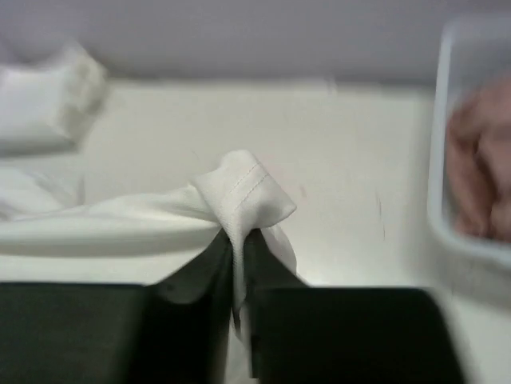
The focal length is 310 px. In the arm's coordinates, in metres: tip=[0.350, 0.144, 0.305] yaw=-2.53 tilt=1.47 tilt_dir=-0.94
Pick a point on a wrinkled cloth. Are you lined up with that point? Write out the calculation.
Wrinkled cloth: at (477, 138)
Spot straight below the gripper: (242, 231)
Offset right in the image: about 0.225 m
Offset up in the image: about 0.179 m
Image right, in the arm's axes = (cos(yaw), sin(yaw)) = (cos(-2.53), sin(-2.53)) = (-0.819, -0.574)
Image up, in the arm's axes = (-sin(yaw), cos(yaw)) = (0.574, -0.819)
Move = offset right * image right + offset up * image up = 0.225 * (-0.819, -0.574) + 0.179 * (0.574, -0.819) = (-0.082, -0.276) m
New position = tip + move = (0.350, 0.144) + (-0.082, -0.276) = (0.268, -0.132) m
Length of the move = sqrt((-0.082)^2 + (-0.276)^2) = 0.288 m
Lined up (within 0.02 m)? 0.288 >= 0.02, so no
